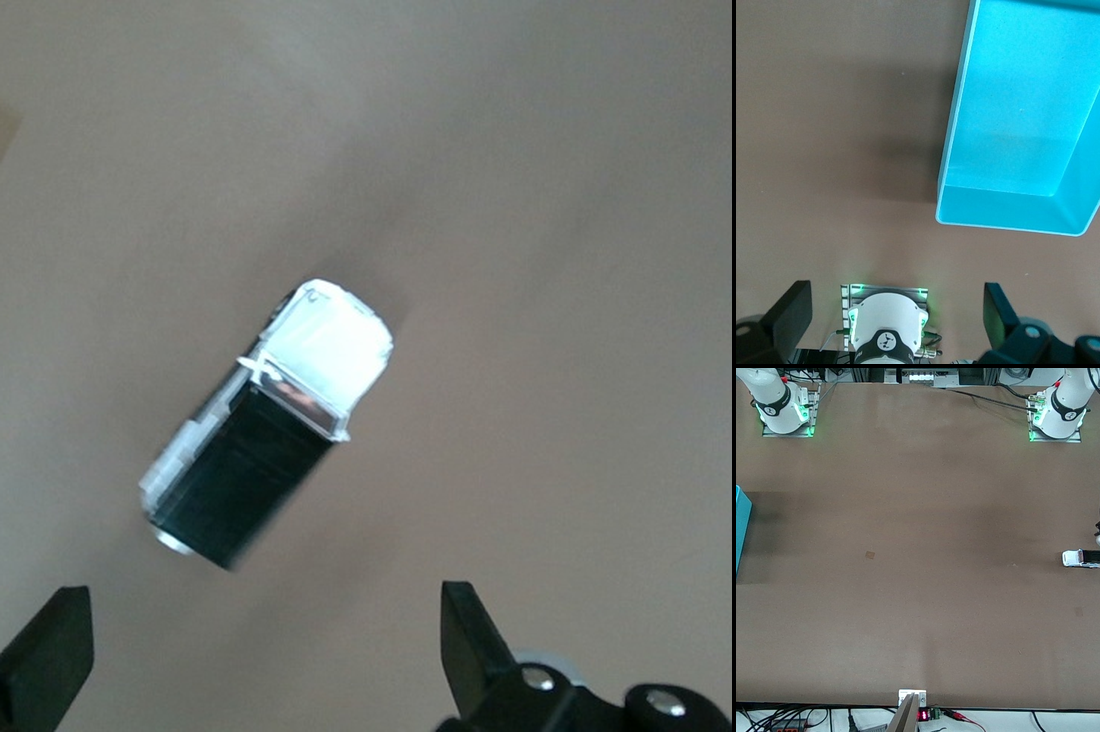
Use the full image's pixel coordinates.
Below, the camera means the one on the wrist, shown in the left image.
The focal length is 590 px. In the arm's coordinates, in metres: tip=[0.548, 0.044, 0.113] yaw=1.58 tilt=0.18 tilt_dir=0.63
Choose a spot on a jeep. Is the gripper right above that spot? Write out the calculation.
Jeep: pixel (264, 444)
Going straight down, the gripper lands at: (260, 479)
Gap right in the image ≈ 0.002 m
Gap up in the image ≈ 0.015 m
Image right, in the arm's axes = (cos(yaw), sin(yaw)) = (cos(1.58), sin(1.58)) = (-0.009, 1.000)
Image up, in the arm's axes = (-sin(yaw), cos(yaw)) = (-1.000, -0.009)
Move = gap right × image right + gap up × image up = 0.002 × (-0.009, 1.000) + 0.015 × (-1.000, -0.009) = (-0.015, 0.002) m
New position = tip + move = (0.548, 0.044) + (-0.015, 0.002) = (0.533, 0.046) m
Length of the move = √((-0.015)² + 0.002²) = 0.015 m
Lined up (within 0.02 m)? 0.015 < 0.02, so yes
